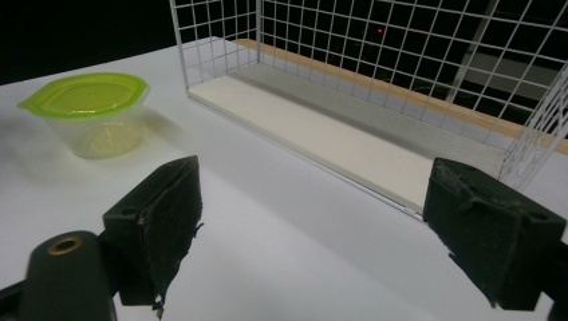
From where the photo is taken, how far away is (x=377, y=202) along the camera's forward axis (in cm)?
28.3

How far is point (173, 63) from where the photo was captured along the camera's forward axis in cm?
53.1

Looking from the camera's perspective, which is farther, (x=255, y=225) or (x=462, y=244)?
(x=255, y=225)

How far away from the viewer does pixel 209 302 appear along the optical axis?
200 millimetres

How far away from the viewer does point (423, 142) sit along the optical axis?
0.343m

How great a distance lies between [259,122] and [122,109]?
0.150m

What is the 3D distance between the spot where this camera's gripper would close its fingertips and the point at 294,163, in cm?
21.1

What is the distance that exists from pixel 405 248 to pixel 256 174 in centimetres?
15.6

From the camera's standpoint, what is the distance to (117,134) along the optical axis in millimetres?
302

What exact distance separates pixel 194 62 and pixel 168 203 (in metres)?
0.520

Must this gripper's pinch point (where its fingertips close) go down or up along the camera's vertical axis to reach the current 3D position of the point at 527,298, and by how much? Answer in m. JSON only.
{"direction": "down", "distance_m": 0.024}

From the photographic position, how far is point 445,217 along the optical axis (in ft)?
0.266

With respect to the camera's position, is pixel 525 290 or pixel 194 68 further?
pixel 194 68

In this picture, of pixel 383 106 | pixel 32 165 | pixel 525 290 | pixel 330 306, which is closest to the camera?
pixel 525 290

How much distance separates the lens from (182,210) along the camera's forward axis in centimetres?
8.1

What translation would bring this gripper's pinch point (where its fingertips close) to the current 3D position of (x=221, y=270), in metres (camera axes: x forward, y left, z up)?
(0.107, 0.055, -0.077)

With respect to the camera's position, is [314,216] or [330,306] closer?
[330,306]

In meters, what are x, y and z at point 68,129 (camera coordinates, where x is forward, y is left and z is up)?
(0.289, 0.214, 0.031)

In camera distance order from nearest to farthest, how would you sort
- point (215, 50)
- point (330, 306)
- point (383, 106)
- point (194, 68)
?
1. point (330, 306)
2. point (383, 106)
3. point (194, 68)
4. point (215, 50)

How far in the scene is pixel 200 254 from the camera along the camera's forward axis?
0.750 feet

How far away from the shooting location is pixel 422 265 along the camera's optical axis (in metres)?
0.231

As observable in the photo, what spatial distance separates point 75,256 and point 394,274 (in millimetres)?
220

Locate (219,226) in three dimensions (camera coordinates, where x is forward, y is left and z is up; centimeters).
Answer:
(25.1, 5.6, -5.7)

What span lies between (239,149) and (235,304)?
0.588 feet

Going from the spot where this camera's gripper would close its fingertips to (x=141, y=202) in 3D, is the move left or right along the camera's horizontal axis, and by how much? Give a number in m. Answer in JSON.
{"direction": "left", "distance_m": 0.042}

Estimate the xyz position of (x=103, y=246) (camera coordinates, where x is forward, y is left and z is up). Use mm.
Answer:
(63, 39, -19)

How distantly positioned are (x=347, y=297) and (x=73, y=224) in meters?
0.231
